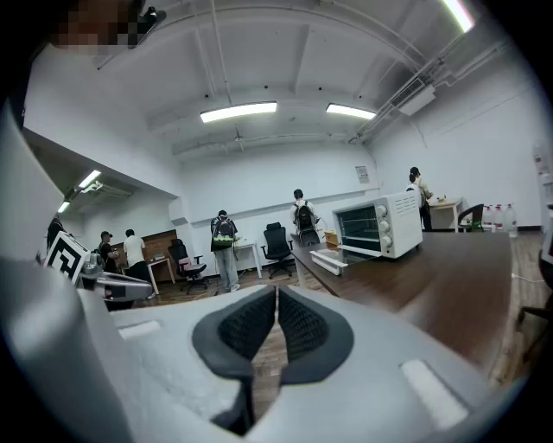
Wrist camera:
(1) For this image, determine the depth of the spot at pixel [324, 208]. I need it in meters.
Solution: 3.249 meters
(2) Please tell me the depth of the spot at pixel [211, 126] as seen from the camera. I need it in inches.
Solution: 88.3 inches
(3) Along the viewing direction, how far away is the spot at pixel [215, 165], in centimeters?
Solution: 295.0 centimeters
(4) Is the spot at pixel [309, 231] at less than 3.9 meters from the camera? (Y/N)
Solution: Y
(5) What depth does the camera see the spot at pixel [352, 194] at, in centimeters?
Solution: 336.3 centimeters
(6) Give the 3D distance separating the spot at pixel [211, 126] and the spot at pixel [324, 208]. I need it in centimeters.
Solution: 326.5 centimeters
